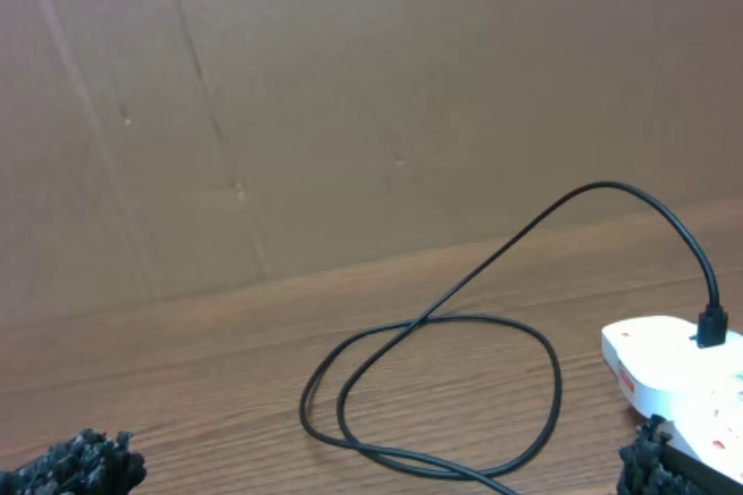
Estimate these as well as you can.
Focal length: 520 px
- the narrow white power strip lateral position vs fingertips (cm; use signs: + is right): 17
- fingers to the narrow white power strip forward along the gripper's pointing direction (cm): 16
